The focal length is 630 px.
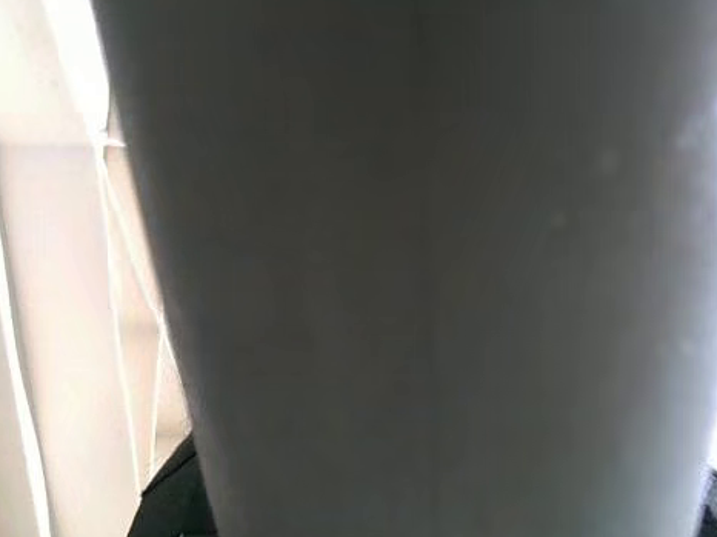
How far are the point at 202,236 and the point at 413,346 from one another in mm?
25

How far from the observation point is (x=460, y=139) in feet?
0.195

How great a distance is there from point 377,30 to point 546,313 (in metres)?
0.030

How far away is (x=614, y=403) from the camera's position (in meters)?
0.064

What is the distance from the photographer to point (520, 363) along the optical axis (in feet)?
0.200

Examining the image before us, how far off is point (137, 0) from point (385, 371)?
43 millimetres

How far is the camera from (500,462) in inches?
2.67

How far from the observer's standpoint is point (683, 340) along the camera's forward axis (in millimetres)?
65

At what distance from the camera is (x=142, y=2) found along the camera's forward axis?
0.201 feet

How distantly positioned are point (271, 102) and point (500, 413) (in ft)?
0.126

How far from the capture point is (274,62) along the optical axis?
0.189ft

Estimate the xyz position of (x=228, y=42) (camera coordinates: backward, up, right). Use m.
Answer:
(-0.058, 0.021, -0.012)

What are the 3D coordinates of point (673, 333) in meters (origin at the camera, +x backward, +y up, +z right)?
(-0.064, -0.007, 0.032)

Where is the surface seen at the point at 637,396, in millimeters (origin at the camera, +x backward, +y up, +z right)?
(-64, -13, 29)

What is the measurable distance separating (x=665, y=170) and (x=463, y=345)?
26 mm

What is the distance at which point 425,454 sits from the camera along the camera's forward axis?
0.211 ft

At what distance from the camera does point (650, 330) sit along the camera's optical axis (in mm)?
63
